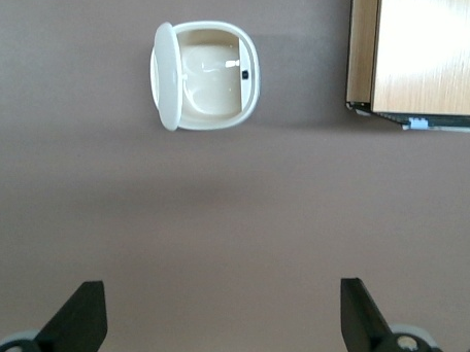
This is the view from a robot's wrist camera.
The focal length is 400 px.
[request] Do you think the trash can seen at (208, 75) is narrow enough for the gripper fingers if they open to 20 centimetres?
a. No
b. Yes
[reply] b.
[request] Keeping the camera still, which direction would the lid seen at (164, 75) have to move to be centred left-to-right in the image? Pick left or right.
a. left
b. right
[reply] b.
